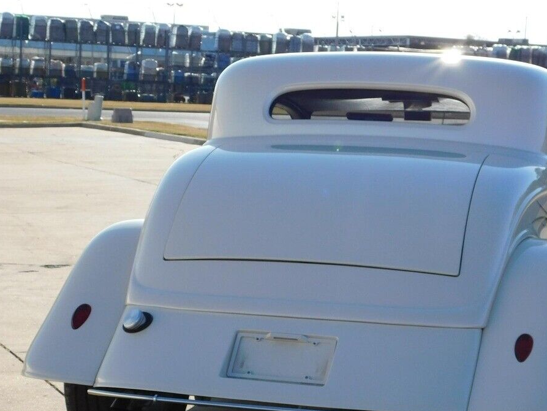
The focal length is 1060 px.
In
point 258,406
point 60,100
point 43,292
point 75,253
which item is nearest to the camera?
point 258,406

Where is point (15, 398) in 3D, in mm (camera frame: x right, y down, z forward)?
(-1243, 927, 5128)

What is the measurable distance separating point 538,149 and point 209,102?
66.9m

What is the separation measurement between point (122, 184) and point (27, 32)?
203 ft

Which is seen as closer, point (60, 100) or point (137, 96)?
point (60, 100)

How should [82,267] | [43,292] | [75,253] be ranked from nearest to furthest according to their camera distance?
[82,267] → [43,292] → [75,253]

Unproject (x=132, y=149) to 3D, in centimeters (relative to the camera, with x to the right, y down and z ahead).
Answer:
(-313, -123, 2374)

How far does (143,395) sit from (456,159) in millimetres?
1595

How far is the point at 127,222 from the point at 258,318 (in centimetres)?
102

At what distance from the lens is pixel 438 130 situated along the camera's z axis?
4754 mm

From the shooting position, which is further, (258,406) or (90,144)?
(90,144)

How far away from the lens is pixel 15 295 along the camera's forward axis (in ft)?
24.9

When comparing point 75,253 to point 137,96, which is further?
point 137,96

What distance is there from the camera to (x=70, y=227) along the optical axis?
442 inches

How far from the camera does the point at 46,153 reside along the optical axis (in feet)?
72.7

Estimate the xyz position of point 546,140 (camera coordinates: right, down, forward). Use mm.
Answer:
(1267, -301, 4886)

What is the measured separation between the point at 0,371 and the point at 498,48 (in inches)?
2602

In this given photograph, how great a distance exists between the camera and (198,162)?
4.47 meters

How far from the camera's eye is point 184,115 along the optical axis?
47114mm

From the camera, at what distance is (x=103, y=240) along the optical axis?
445 centimetres

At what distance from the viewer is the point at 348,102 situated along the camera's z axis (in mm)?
5390

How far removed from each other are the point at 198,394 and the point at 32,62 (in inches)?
2955

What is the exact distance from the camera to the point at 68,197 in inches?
557
